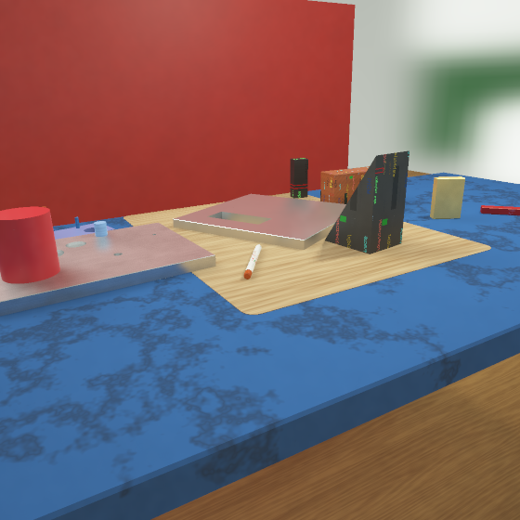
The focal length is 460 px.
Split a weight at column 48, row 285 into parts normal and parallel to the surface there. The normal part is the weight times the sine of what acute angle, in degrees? 89
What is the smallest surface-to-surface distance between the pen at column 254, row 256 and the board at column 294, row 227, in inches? 0.7
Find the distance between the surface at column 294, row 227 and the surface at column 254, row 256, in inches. 4.3
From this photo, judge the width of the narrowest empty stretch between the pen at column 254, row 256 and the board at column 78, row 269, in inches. 1.4
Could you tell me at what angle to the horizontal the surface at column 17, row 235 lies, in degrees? 90
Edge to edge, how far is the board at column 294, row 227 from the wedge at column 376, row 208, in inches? 0.2
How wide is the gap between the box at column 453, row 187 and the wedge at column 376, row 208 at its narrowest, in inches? 5.3
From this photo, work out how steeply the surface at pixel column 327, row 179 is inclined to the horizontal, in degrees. 90
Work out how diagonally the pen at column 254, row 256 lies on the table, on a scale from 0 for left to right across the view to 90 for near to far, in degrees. 83
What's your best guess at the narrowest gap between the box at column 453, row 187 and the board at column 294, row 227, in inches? 3.8
